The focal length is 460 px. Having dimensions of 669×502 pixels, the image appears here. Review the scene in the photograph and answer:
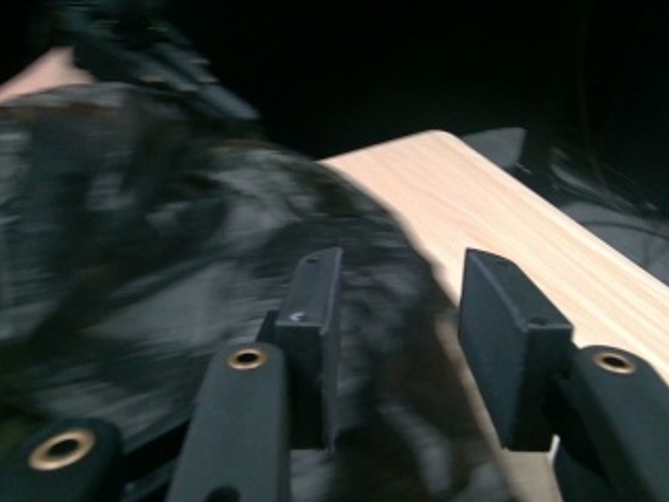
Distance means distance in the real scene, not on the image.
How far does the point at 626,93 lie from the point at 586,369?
1.652 metres

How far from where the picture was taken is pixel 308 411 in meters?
0.078

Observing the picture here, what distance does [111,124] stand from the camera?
241 millimetres

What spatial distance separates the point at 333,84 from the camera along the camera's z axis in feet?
4.028

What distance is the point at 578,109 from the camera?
1.506 m

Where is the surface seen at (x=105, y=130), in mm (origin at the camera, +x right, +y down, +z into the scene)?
(-118, -62, 239)

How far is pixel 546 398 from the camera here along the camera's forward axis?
72mm

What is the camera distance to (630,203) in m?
1.525

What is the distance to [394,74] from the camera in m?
1.295

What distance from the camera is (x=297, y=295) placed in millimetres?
86

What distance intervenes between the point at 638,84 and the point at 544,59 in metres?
0.292

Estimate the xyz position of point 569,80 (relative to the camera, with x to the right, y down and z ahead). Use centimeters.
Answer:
(76.8, -55.7, 143.9)

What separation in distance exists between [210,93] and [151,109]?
7.3 centimetres

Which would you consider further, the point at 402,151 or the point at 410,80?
the point at 410,80

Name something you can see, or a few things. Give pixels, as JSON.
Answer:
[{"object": "bag", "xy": [124, 229]}]

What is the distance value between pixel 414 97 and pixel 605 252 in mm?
1031

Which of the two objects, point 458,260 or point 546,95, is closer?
point 458,260

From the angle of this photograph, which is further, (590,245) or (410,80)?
(410,80)
